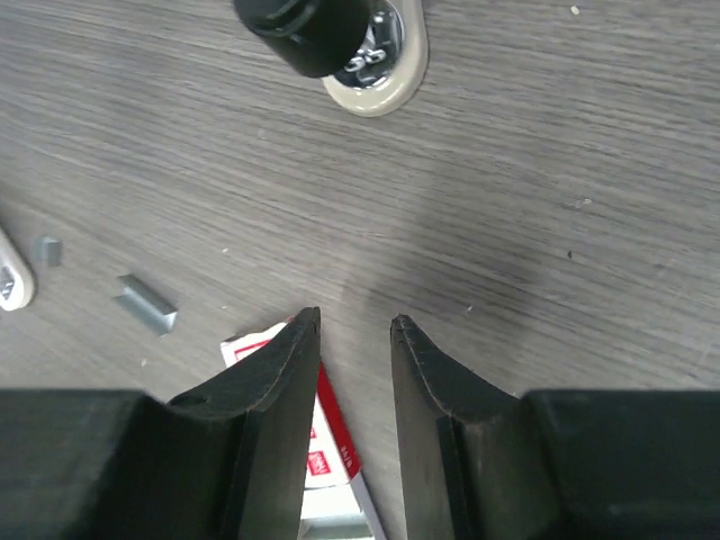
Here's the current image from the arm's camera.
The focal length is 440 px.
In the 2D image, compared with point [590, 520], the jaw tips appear higher.
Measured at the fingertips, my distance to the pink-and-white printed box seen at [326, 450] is 2.2 in.
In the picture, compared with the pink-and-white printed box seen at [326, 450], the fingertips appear higher.
